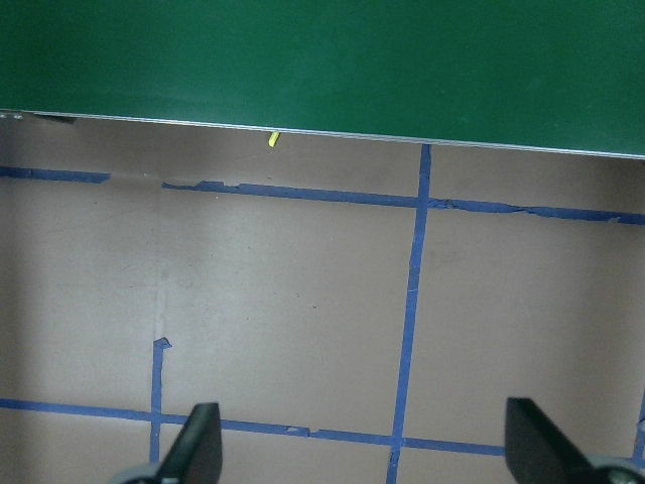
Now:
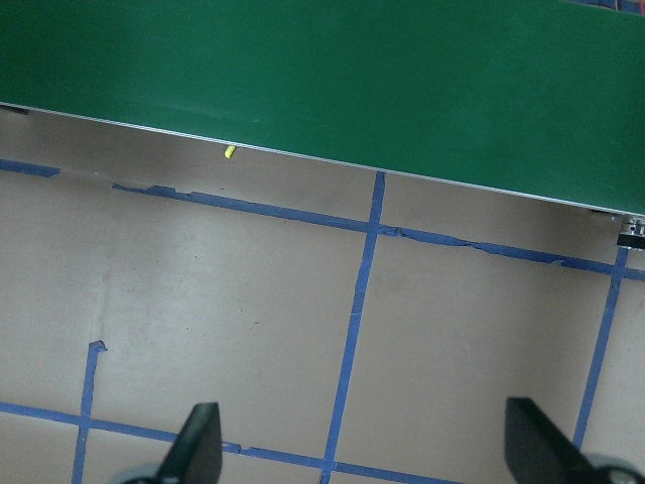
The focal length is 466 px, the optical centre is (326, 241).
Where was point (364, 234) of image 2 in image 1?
[414, 209]
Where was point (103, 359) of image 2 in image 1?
[168, 355]
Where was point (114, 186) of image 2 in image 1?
[163, 185]
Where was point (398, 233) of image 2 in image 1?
[449, 205]
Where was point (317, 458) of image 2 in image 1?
[386, 435]
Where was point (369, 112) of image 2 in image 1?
[415, 84]
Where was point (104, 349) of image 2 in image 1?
[168, 345]
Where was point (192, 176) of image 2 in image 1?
[239, 168]
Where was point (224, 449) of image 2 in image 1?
[291, 433]
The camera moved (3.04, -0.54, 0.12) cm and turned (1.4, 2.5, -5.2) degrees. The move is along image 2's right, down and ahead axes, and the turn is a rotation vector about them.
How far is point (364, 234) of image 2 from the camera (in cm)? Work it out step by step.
In image 1: (414, 209)
Lens distortion: small
Corrected for the turn = (414, 209) rotated by (-1.4, -2.5, 5.2) degrees = (395, 228)
Shift in x = 395 − 364 = 31 px
Pixels from centre = 395 − 326 = 69 px
Depth = (focal length × move right − pixels from centre × move ahead) ÷ shift = (466 × 3.04 − 69 × 0.12) ÷ 31 = (1416.64 − 8.28) ÷ 31 = 1408.36 ÷ 31 = 45.4 cm
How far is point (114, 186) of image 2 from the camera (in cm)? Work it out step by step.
In image 1: (163, 185)
Lens distortion: small
Corrected for the turn = (163, 185) rotated by (-1.4, -2.5, 5.2) degrees = (146, 180)
Shift in x = 146 − 114 = 32 px
Pixels from centre = 146 − 326 = -180 px
Depth = (focal length × move right − pixels from centre × move ahead) ÷ shift = (466 × 3.04 − (-180) × 0.12) ÷ 32 = (1416.64 − (-21.6)) ÷ 32 = 1438.24 ÷ 32 = 44.9 cm
